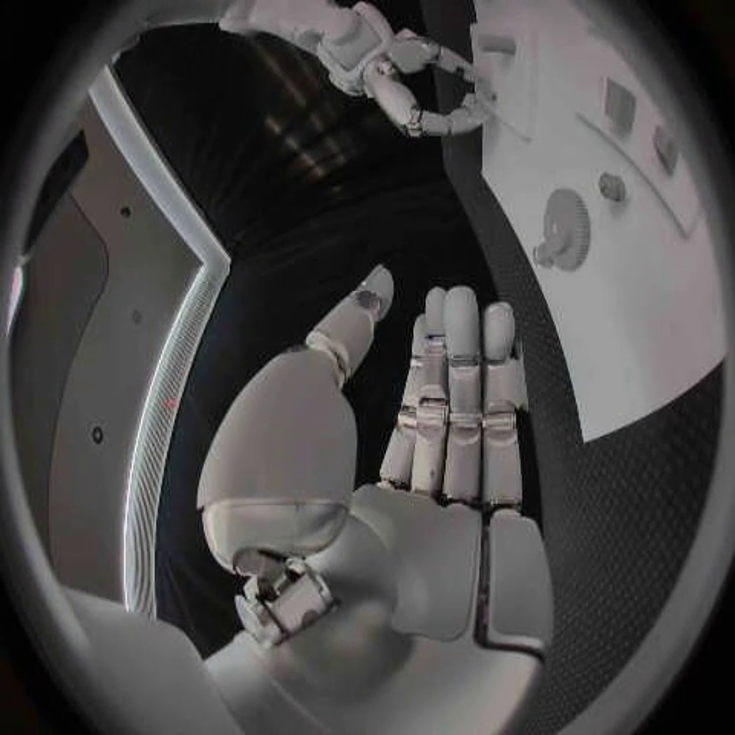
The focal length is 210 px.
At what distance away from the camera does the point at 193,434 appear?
3.067ft

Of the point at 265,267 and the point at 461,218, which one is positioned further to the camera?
the point at 265,267

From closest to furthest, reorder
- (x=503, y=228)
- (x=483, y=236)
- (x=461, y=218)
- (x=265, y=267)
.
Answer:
1. (x=503, y=228)
2. (x=483, y=236)
3. (x=461, y=218)
4. (x=265, y=267)

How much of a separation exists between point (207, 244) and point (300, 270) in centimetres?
98.0

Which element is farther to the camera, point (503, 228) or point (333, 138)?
point (333, 138)

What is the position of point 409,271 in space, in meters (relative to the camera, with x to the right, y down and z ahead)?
(0.163, -0.311, 0.809)

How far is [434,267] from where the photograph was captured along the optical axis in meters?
0.77

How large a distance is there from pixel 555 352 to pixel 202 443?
1361 mm

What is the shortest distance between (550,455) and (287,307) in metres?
1.05

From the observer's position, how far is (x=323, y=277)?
94.9 cm

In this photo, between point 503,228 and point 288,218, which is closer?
point 503,228

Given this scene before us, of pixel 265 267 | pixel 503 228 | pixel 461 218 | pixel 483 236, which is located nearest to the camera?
pixel 503 228

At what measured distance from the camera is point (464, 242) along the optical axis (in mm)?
742

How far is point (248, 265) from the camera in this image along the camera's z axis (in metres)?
1.28

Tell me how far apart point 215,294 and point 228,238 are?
0.40m

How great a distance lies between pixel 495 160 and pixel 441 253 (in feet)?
1.96

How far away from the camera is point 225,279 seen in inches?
53.50

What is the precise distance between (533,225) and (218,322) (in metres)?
1.59

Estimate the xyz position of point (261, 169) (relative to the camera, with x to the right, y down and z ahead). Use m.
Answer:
(-0.644, -0.940, 0.927)

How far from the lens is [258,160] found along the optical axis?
0.88 meters

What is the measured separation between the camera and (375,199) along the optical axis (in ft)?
3.42

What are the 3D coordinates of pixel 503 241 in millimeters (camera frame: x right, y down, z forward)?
(216, -163, 274)

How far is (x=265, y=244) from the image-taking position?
129.1 centimetres
